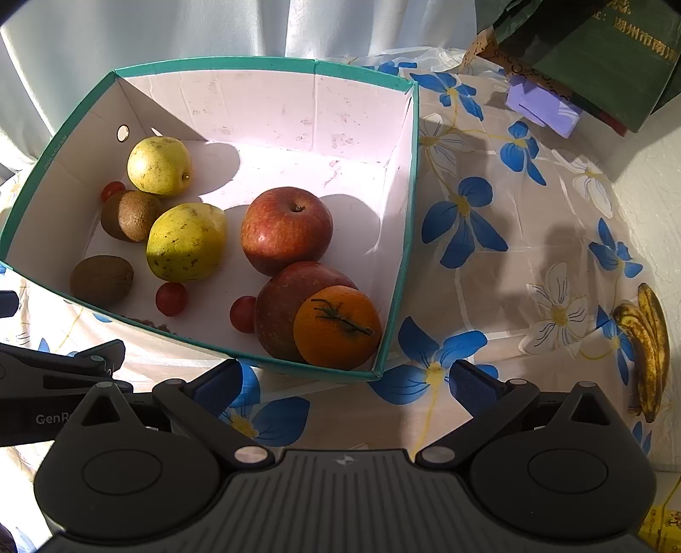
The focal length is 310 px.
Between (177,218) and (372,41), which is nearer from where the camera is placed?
(177,218)

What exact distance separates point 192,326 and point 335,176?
183 mm

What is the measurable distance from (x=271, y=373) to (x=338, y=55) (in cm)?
40.5

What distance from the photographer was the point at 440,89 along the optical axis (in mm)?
352

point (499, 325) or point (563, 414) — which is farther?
point (499, 325)

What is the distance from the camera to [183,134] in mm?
282

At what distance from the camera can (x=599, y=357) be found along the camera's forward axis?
0.817 ft

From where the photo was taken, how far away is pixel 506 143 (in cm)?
32.4

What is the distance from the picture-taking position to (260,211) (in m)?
0.205

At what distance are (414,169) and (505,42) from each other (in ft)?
0.647

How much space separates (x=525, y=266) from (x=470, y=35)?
1.199 feet

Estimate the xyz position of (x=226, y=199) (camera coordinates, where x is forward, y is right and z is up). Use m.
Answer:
(0.269, -0.108, 0.079)

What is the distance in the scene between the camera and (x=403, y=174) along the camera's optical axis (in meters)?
0.196

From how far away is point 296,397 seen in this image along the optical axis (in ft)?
0.726

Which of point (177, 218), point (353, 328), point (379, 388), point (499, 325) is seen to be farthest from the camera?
point (499, 325)

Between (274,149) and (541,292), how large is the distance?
29.9 cm

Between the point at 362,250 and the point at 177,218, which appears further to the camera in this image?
the point at 362,250

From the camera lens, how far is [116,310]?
8.60 inches

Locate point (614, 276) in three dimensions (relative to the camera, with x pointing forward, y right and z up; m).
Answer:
(0.281, 0.328, 0.012)

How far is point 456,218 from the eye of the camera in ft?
0.907

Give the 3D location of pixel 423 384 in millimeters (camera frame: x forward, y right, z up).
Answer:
(231, 60, -75)

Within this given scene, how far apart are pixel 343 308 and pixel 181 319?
0.514ft

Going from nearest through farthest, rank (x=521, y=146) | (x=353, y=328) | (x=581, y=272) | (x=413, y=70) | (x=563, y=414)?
1. (x=563, y=414)
2. (x=353, y=328)
3. (x=581, y=272)
4. (x=521, y=146)
5. (x=413, y=70)
